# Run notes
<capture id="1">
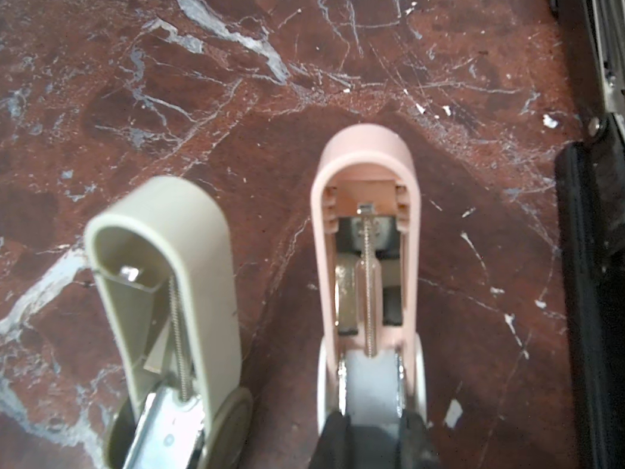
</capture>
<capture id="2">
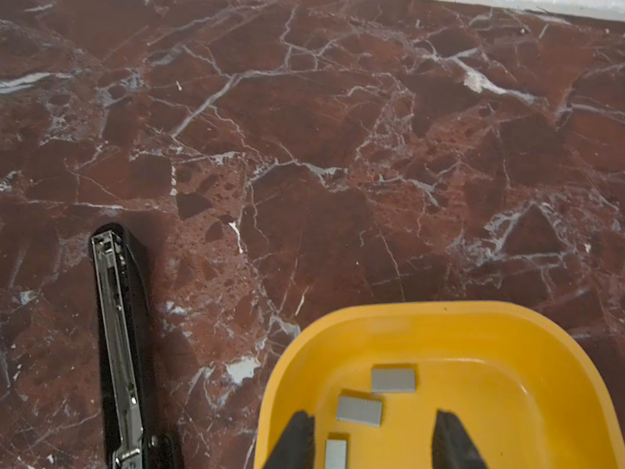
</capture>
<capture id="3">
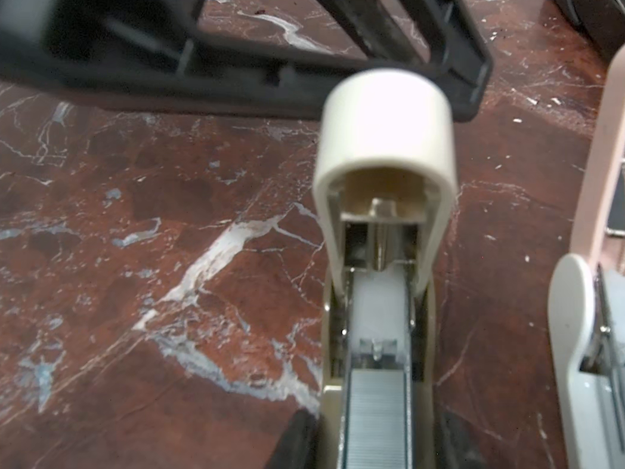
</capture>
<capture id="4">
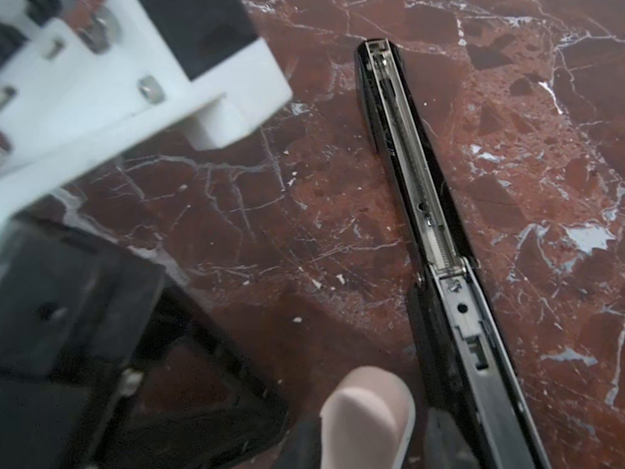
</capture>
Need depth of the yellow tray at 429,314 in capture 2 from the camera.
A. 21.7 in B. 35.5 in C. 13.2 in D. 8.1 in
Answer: D.
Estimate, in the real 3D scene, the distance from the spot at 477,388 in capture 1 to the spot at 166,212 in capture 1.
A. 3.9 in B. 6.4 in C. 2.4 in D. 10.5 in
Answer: A.
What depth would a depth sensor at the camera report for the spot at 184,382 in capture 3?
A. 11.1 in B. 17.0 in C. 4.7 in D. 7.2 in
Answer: C.
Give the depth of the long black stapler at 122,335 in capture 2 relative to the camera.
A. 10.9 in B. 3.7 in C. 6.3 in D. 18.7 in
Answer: A.
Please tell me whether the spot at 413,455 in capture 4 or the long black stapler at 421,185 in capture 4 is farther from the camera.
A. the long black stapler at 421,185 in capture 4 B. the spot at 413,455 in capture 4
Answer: A.
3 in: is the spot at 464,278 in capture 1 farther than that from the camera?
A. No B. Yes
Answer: B.
